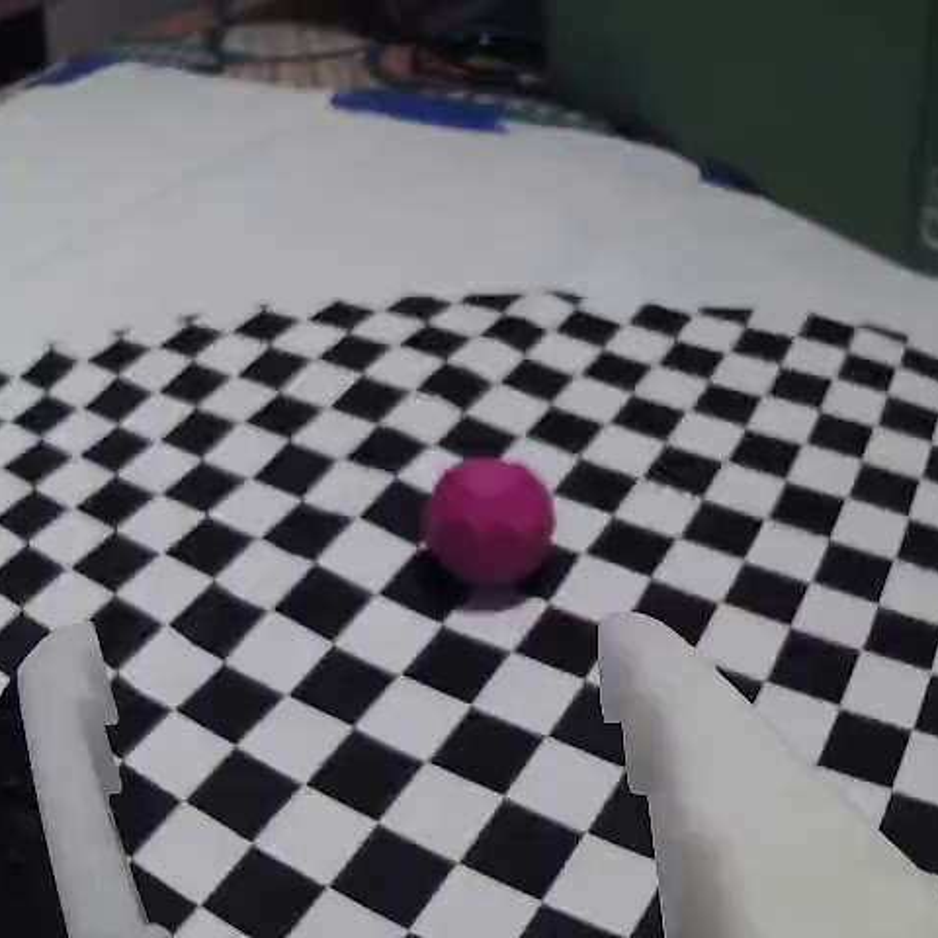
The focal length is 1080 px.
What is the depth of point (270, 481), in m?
0.313
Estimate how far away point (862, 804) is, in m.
0.223
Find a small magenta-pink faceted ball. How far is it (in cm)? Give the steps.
Location: (491, 509)
Opposite edges: (425, 522), (554, 522)
Size in pixels = 554 - 425 = 129 px
Physical size: about 3.2 cm
Depth = focal length * physical size / size in pixels = 1080 * 3.2 / 129 = 26.8 cm
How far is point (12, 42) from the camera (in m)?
1.060
